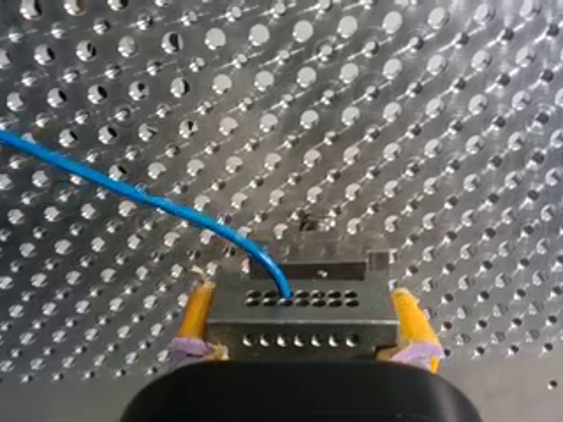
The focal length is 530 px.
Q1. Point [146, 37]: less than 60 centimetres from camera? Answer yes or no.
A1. Yes.

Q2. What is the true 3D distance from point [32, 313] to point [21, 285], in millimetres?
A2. 20 millimetres.

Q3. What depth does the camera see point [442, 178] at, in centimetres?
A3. 27.9 centimetres.

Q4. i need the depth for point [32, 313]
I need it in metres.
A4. 0.322 metres.

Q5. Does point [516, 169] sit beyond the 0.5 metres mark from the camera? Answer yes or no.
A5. No.

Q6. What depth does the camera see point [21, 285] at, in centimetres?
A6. 31.5 centimetres.

